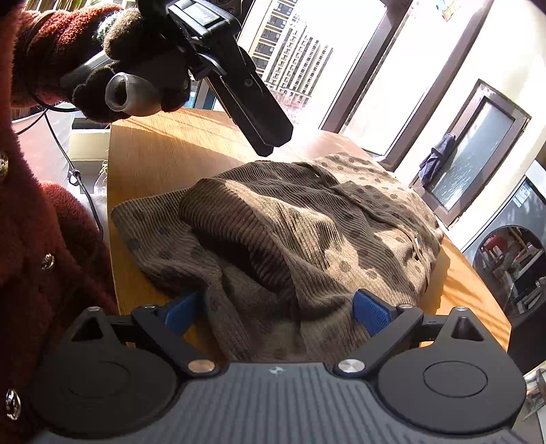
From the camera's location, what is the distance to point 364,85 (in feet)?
3.61

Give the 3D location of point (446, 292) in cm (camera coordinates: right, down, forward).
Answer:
(23.8, 8.7, 29.5)

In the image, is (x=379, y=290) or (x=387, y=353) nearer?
(x=387, y=353)

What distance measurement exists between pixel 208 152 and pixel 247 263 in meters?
0.19

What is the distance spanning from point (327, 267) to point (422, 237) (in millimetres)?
160

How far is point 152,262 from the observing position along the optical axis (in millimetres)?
151

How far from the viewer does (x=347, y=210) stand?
0.24 metres

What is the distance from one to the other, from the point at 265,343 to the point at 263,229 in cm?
7.0

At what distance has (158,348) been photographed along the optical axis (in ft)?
0.21

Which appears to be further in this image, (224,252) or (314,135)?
(314,135)

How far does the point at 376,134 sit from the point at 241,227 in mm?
1806

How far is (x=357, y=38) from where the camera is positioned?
96.1 centimetres

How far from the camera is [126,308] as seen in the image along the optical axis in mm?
133

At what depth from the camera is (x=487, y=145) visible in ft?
3.64

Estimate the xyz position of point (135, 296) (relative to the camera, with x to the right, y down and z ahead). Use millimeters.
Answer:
(-91, 42, 142)

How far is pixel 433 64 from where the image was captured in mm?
1214

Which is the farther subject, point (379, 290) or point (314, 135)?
point (314, 135)

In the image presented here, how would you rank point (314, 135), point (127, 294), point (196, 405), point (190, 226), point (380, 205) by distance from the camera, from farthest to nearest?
point (314, 135)
point (380, 205)
point (190, 226)
point (127, 294)
point (196, 405)

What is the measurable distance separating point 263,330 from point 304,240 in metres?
0.07

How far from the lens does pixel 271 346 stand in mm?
142

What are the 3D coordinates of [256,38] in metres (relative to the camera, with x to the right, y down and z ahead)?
(-0.086, -0.786, 0.822)

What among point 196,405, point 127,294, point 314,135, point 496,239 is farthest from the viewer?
point 496,239

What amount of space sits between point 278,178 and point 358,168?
0.524 feet
